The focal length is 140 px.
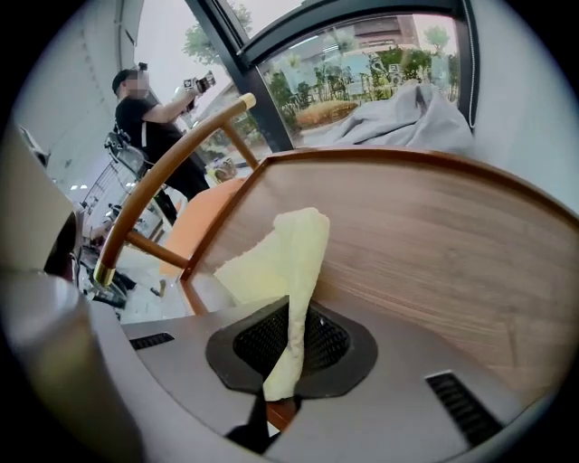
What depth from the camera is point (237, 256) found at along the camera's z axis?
164mm

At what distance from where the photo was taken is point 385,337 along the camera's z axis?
69 millimetres

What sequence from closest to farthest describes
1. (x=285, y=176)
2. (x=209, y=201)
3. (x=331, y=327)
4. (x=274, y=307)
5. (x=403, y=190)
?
(x=331, y=327), (x=274, y=307), (x=403, y=190), (x=285, y=176), (x=209, y=201)

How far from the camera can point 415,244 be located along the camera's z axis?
0.090 meters

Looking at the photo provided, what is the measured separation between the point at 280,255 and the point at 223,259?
3.91 inches

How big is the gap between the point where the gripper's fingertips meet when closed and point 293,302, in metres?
0.017

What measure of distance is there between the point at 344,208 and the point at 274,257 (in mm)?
86

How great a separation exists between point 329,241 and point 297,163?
0.526ft

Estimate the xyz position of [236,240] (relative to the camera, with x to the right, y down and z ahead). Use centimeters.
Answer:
(-8.2, 1.4, 18.0)

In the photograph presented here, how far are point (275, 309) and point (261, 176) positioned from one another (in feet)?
0.762

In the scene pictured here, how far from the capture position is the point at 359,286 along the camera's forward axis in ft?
0.312

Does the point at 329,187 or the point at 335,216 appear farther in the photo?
the point at 329,187

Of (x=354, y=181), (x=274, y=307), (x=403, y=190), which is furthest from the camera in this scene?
(x=354, y=181)

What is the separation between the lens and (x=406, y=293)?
7.7 centimetres

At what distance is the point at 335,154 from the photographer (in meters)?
0.180

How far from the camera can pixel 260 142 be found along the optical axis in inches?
46.54

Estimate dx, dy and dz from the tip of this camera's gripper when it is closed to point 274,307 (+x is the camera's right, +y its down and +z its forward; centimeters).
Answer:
(-0.8, 0.0, -1.9)

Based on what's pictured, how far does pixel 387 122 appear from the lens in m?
0.308

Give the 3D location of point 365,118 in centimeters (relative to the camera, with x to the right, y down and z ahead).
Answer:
(25.5, -41.0, 37.9)

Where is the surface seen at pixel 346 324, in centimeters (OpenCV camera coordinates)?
(2.8, 5.1, 6.4)

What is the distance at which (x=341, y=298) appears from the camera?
0.096 metres

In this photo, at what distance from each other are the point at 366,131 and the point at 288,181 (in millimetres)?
351

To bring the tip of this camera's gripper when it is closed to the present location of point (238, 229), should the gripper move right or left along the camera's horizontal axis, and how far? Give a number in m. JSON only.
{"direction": "left", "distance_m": 0.077}

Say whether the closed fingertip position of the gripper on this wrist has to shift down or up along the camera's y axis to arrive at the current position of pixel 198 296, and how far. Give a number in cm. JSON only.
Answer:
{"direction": "down", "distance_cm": 3.8}

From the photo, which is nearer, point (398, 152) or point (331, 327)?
point (331, 327)

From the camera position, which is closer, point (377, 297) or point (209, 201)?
point (377, 297)

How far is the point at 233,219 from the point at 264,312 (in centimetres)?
16.9
